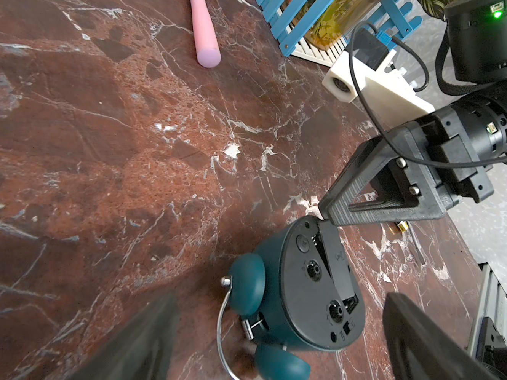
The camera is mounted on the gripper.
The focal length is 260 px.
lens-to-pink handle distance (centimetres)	28
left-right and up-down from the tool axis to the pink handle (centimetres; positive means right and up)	-8, 7
